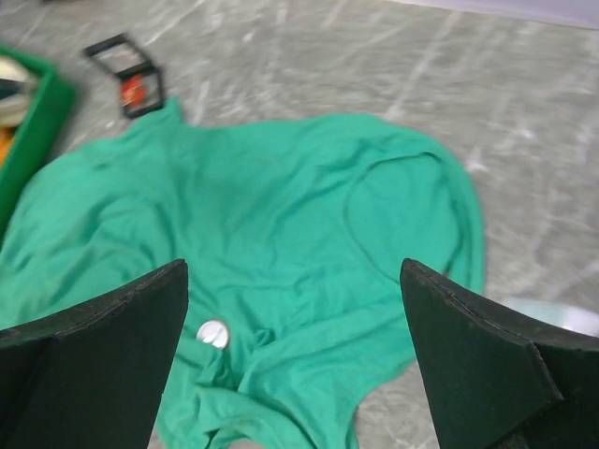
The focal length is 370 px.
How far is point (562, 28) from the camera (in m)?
0.44
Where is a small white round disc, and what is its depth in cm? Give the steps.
Pixel: (212, 332)
Opposite edges: (200, 326), (228, 338)
Span in pixels = √((228 - 200)² + (338 - 326)²) = 30 px
Actual span ≈ 4.0 cm
Depth = focal length · actual span / span in pixels = 370 · 4.0 / 30 = 49.3 cm
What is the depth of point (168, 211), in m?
0.51
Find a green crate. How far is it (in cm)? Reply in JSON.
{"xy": [49, 111], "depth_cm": 55.1}
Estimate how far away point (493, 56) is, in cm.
45.5
